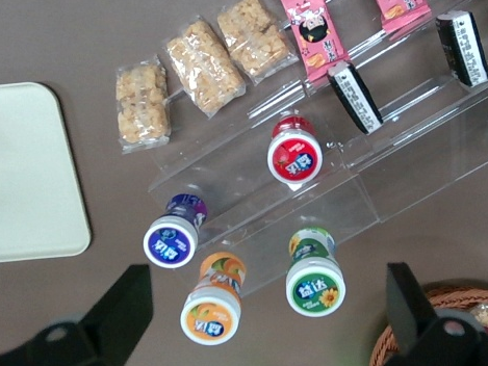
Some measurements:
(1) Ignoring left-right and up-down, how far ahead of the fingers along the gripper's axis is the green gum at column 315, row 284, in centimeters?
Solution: approximately 19.9 centimeters
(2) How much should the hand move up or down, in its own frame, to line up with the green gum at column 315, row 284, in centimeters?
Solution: 11.5 centimeters down
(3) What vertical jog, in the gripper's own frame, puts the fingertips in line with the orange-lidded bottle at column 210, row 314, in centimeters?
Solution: 14.6 centimeters down
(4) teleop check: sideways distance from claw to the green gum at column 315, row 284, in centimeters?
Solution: 2.5 centimeters to the right
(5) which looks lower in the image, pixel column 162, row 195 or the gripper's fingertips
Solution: the gripper's fingertips
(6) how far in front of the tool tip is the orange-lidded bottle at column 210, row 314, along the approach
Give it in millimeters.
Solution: approximately 200 millimeters
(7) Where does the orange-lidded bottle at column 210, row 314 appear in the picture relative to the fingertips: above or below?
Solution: below
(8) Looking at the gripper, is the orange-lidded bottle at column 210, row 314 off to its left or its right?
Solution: left
